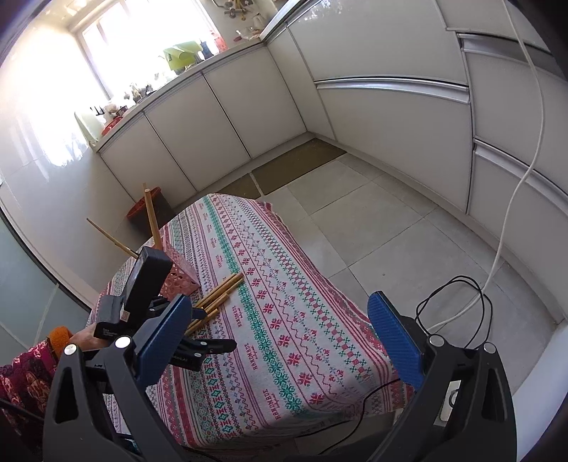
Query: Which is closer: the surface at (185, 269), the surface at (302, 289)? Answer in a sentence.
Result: Of the surface at (185, 269) and the surface at (302, 289), nearest the camera position is the surface at (302, 289).
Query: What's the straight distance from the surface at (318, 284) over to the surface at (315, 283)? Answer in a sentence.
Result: distance from the surface at (318, 284) to the surface at (315, 283) is roughly 0.5 centimeters
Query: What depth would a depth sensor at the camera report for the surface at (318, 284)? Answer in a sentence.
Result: The estimated depth of the surface at (318, 284) from the camera is 29.2 centimeters.
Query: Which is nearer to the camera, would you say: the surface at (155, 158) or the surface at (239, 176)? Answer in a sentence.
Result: Between the surface at (155, 158) and the surface at (239, 176), the one that comes first in depth is the surface at (155, 158).
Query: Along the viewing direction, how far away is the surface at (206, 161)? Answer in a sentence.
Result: From the lens, the surface at (206, 161) is about 121.9 centimeters away.
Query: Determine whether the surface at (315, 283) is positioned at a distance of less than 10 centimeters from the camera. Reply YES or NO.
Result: NO
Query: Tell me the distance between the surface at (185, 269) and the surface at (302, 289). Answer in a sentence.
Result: The surface at (185, 269) and the surface at (302, 289) are 21.8 centimeters apart.
